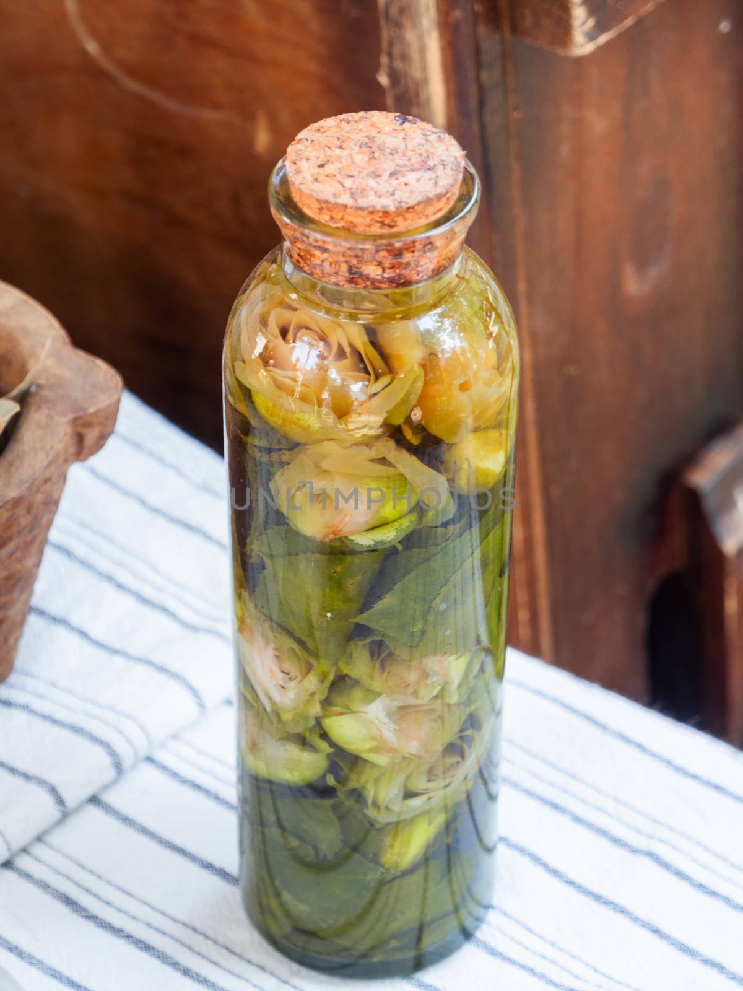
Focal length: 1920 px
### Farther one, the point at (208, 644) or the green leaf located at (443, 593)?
It would be the point at (208, 644).

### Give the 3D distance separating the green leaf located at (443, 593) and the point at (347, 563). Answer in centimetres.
About 2.5 cm, straight-line.

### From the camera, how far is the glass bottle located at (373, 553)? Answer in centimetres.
The glass bottle located at (373, 553) sits about 42.8 cm away.

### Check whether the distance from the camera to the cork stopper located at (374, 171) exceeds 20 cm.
yes

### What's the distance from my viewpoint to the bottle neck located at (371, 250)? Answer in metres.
Looks like 0.404 m.

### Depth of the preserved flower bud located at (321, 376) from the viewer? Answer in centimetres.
The preserved flower bud located at (321, 376) sits about 41.3 cm away.

